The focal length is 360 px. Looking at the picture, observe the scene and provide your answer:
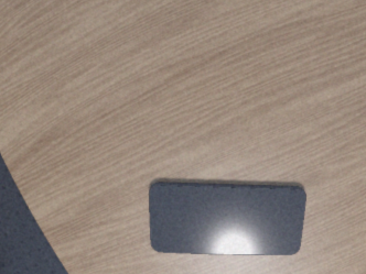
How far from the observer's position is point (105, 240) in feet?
1.218

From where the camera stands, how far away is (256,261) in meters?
0.360

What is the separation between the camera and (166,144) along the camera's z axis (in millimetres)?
348

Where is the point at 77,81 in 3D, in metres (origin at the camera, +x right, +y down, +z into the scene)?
(-0.105, -0.056, 0.346)

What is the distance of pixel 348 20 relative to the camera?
1.025ft

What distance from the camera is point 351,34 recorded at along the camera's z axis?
314mm

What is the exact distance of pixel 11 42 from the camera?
1.134 feet

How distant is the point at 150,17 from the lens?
33.0cm

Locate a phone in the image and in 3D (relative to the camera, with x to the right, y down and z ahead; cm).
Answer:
(226, 218), at (4.3, 8.1, 34.7)

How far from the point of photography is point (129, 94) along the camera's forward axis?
34.4cm
